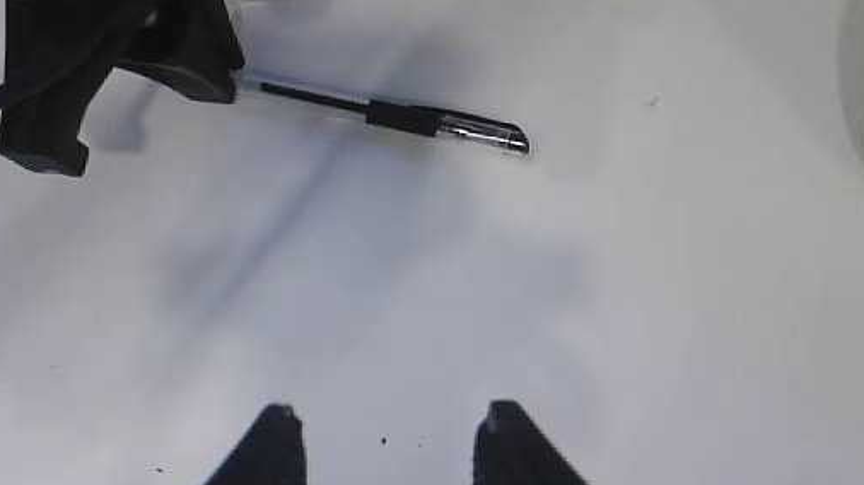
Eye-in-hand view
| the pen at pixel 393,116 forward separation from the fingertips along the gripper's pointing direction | 23.8 cm |
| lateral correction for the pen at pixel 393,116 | right 0.8 cm |
